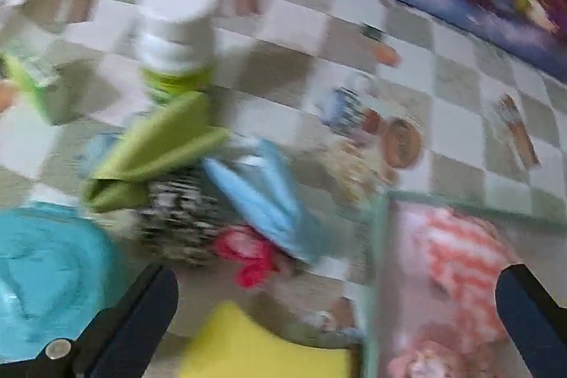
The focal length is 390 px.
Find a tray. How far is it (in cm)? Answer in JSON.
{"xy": [372, 292], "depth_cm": 24.4}
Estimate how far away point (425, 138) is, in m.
0.35
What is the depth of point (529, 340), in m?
0.08
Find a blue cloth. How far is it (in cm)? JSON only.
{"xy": [267, 198], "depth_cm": 22.4}
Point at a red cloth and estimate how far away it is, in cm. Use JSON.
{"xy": [252, 261], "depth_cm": 21.8}
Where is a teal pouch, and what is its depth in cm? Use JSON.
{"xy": [36, 286], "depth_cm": 12.7}
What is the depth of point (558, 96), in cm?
47.0
